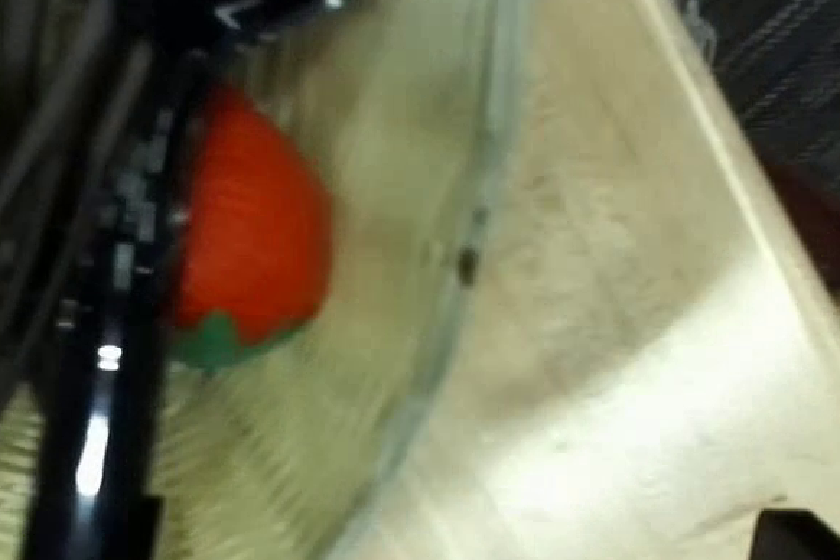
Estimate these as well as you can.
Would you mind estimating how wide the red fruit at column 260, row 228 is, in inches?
roughly 1 inch
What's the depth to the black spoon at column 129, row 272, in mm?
roughly 181 millimeters
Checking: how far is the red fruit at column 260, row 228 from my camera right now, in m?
roughly 0.18 meters
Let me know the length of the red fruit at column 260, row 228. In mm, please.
roughly 42 millimeters
